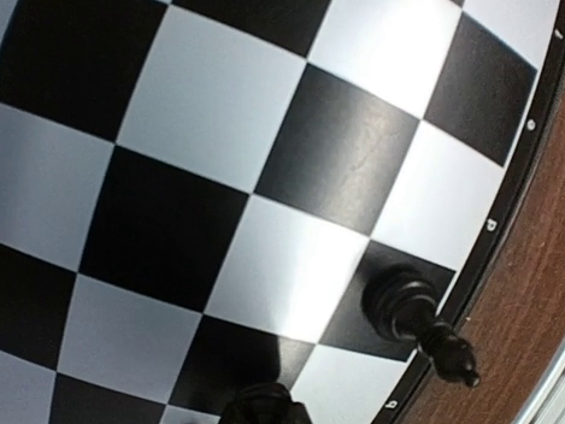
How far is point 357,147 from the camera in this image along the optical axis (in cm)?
9.1

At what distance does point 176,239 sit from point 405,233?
56 mm

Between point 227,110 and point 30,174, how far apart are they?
0.046m

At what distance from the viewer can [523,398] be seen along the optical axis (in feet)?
0.534

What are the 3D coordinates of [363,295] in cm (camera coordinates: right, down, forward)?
(2.1, 2.2, 10.2)

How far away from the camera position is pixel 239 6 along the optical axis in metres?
0.077

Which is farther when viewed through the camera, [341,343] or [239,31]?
[341,343]

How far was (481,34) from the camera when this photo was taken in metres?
0.090

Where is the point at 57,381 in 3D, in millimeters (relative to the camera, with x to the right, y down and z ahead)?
(-60, 46, 92)

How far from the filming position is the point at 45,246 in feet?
0.268

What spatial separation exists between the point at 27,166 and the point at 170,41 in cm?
4.1

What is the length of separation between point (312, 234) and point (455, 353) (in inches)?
1.66

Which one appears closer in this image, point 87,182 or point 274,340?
point 87,182

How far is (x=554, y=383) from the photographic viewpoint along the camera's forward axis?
0.547ft

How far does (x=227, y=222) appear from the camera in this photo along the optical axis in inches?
3.52

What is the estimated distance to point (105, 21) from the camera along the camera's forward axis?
2.84 inches

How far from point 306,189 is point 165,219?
3.2 cm

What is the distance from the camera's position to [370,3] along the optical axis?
0.083m

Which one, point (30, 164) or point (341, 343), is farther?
point (341, 343)

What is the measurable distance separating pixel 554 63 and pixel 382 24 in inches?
2.38

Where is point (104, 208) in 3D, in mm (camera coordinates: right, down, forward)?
(-39, -1, 83)
